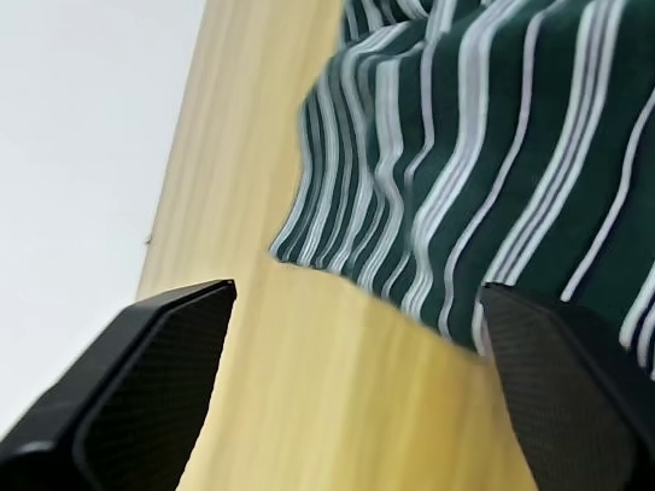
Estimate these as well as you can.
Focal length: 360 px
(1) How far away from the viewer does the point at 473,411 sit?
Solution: 12.4 cm
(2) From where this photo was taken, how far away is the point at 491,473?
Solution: 11.5 cm
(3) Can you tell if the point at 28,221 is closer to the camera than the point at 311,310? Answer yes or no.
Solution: no
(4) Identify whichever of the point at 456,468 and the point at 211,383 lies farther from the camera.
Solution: the point at 456,468
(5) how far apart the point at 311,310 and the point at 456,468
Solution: 11.2 cm
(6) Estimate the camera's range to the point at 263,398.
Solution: 23.7 cm
